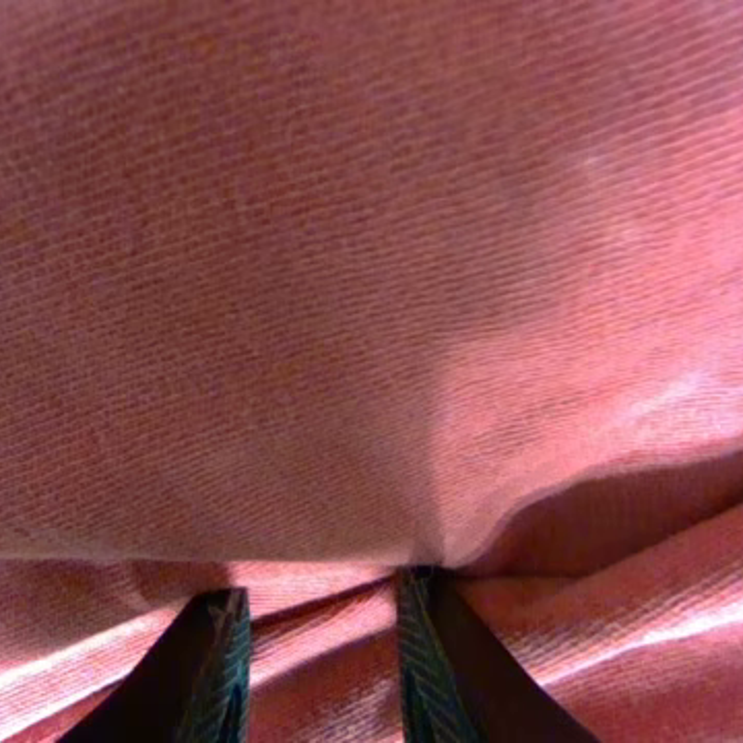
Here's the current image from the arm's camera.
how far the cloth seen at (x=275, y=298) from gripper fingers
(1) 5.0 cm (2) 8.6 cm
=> (1)
